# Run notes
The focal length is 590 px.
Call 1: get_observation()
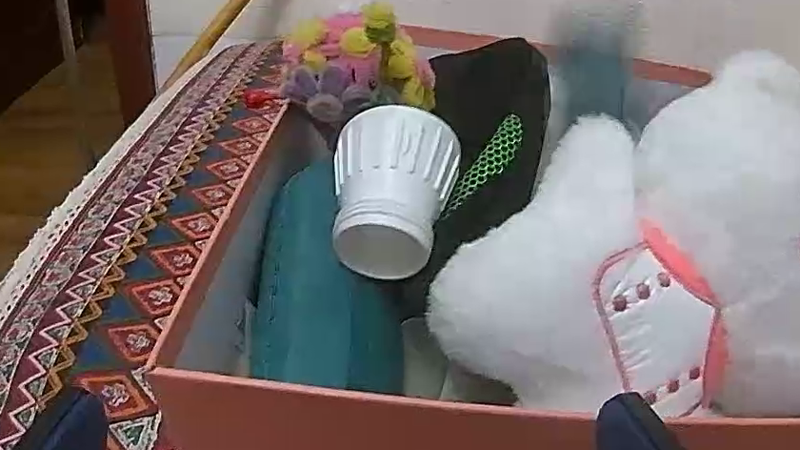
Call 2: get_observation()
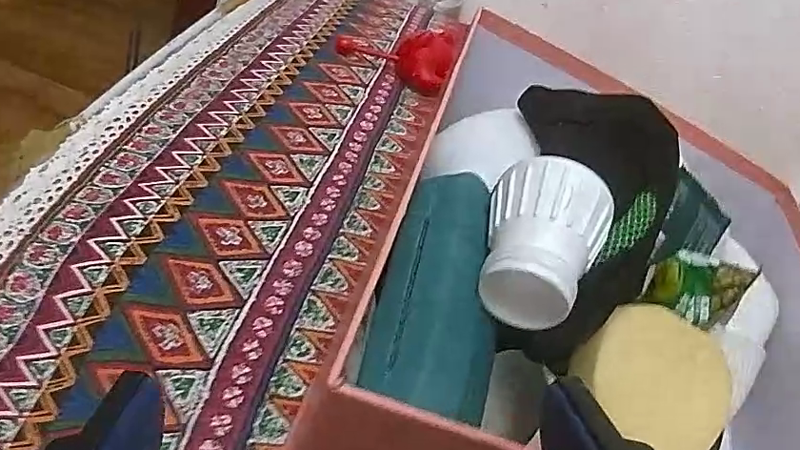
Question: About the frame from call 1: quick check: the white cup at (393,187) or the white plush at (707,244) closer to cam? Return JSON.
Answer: {"answer": "white plush"}

